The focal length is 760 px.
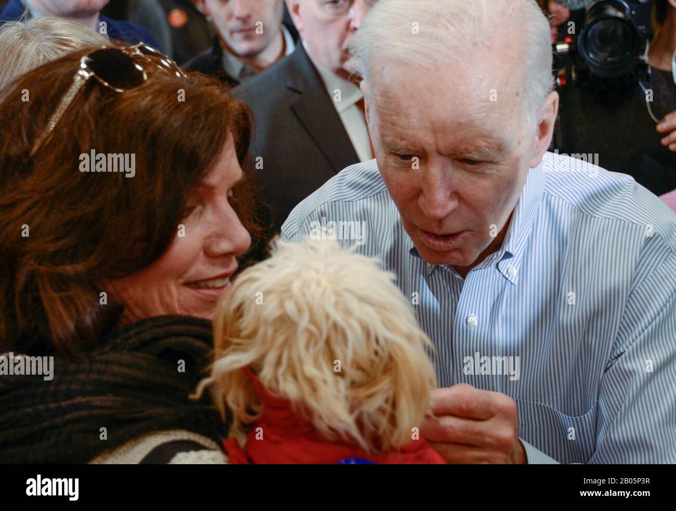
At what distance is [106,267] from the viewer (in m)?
1.54

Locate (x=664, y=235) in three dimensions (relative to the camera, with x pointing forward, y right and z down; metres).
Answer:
(1.75, 0.75, -0.05)

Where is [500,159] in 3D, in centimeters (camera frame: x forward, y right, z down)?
(159, 34, -20)

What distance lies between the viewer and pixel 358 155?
6.76ft

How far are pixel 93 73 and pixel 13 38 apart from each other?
0.75 metres

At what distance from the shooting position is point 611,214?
70.2 inches

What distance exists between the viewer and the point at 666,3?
1998 mm

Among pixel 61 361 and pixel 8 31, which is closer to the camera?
pixel 61 361

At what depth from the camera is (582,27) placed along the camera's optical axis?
6.51 ft

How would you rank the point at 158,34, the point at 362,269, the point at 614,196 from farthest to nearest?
the point at 158,34, the point at 614,196, the point at 362,269

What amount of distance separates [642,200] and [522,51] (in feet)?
1.71

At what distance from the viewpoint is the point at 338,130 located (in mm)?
2025

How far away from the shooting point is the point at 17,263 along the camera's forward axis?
1555 millimetres

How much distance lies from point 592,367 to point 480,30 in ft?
2.62

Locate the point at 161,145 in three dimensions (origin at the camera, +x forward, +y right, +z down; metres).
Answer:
(1.52, -0.35, -0.22)

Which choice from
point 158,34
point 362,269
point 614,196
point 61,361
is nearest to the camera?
point 362,269

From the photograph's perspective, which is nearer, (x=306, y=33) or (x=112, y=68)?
(x=112, y=68)

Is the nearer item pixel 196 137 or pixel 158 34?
pixel 196 137

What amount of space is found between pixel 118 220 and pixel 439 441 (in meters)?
0.78

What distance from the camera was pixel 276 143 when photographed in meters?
2.01

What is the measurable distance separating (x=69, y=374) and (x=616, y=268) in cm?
120

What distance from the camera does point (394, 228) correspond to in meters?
1.87

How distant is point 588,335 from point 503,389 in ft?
0.75
